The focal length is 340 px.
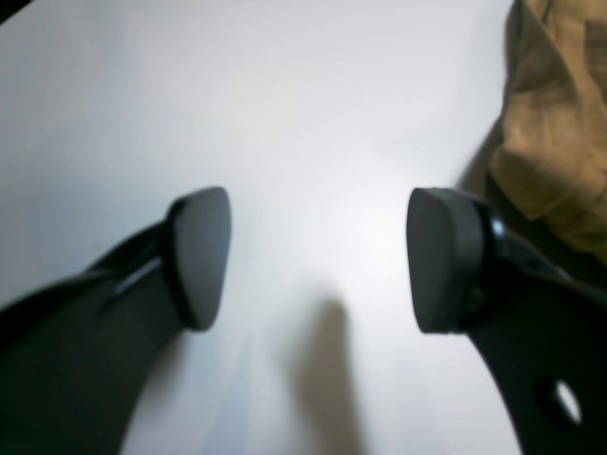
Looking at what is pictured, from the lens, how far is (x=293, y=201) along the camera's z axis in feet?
0.577

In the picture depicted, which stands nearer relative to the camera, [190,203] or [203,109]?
[190,203]

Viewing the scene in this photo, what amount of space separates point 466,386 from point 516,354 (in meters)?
0.091

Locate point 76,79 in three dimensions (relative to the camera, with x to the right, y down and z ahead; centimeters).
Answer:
(-12.8, -8.3, 20.0)

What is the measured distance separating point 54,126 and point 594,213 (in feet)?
0.909

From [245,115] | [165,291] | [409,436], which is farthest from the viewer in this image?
[245,115]

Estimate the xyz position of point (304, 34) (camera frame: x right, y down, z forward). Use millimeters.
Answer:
(1, -129, 230)

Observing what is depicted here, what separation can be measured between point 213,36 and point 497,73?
0.190m

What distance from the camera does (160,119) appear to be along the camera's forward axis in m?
0.193

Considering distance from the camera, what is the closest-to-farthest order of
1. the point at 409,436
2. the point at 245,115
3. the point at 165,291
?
the point at 165,291 < the point at 409,436 < the point at 245,115

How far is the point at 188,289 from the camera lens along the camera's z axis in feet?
0.277

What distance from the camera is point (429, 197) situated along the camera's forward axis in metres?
0.090

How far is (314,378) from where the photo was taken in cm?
14.3

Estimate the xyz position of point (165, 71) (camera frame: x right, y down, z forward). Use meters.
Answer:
(-0.081, -0.092, 0.207)

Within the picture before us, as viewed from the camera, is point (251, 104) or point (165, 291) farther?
point (251, 104)

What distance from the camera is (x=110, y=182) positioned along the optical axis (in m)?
0.175

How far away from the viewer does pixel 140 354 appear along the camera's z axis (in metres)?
0.076

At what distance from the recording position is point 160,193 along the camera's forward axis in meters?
0.174

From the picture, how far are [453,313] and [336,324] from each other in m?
0.078

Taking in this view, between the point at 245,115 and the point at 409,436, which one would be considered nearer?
the point at 409,436

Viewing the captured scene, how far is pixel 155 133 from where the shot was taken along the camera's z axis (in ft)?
0.618

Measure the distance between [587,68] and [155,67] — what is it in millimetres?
282

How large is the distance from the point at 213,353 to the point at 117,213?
81 mm
